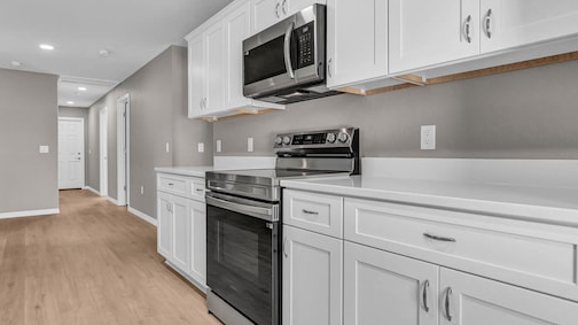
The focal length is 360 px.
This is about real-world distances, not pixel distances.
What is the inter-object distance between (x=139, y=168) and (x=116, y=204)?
1.64 metres

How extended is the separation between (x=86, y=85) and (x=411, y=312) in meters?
7.17

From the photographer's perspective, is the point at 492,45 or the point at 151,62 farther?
the point at 151,62

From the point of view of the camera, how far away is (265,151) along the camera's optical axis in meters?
2.97

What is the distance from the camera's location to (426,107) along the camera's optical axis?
1.79 metres

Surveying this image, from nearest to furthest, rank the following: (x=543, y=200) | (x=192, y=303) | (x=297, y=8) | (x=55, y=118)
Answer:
(x=543, y=200) < (x=297, y=8) < (x=192, y=303) < (x=55, y=118)

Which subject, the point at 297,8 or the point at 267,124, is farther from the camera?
the point at 267,124

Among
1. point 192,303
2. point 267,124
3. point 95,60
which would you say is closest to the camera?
point 192,303

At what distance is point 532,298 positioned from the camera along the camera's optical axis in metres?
0.94

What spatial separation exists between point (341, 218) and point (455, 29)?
2.78 ft

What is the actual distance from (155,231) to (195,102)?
2120mm

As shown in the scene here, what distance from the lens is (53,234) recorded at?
4416mm

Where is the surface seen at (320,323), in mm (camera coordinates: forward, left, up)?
(1544, -133, -683)

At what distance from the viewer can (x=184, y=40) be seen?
13.7ft

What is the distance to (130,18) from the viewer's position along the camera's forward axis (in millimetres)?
3468

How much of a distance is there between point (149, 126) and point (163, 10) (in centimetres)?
222

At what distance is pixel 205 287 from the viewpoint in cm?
247

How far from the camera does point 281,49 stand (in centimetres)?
213

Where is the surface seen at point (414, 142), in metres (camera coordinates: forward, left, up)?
(1.84, -0.64, 0.10)

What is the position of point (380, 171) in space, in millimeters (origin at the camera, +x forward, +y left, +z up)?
(1985, -500, -49)

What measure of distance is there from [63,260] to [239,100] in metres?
2.37

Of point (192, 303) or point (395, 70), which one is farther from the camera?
point (192, 303)

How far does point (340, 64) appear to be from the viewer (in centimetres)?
184
